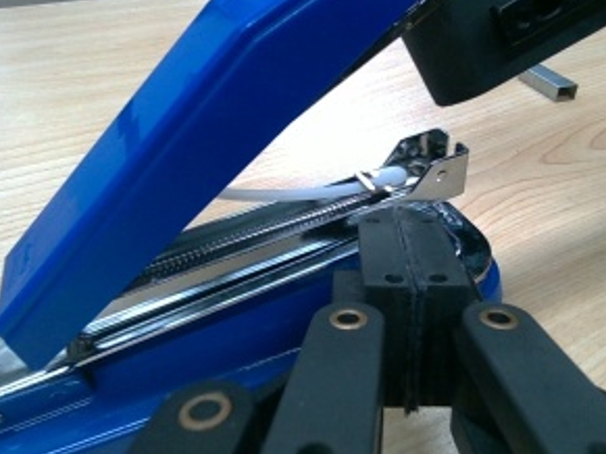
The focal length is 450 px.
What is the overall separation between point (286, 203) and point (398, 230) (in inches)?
1.03

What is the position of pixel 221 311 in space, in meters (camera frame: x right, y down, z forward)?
(-0.016, 0.017, 0.091)

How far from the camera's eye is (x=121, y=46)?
0.349m

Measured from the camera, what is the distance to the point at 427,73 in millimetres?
100

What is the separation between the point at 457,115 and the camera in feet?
0.730

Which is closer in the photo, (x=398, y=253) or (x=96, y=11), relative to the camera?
(x=398, y=253)

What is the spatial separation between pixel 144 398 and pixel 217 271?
1.07 inches

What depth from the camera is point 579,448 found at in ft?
0.144

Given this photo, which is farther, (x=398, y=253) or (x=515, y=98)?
(x=515, y=98)

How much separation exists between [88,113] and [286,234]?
0.201 meters

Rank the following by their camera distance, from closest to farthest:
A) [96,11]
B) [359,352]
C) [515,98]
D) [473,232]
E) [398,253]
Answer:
[359,352] → [398,253] → [473,232] → [515,98] → [96,11]

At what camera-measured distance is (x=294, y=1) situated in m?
0.073

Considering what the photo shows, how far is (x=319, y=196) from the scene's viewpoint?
10.0cm

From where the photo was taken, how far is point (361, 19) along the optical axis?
0.251 feet

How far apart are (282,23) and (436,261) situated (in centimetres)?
4.8

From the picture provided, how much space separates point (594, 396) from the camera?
1.97 inches

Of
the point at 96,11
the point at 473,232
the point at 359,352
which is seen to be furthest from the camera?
the point at 96,11

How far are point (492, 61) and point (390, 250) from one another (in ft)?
0.156

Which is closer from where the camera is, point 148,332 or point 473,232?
point 148,332

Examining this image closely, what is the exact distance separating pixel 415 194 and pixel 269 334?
1.82 inches

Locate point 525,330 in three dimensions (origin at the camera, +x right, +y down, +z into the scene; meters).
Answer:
(0.033, 0.015, 0.064)

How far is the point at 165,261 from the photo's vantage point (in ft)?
0.304

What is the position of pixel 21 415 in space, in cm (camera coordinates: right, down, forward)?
(-5.7, 3.9, 9.9)
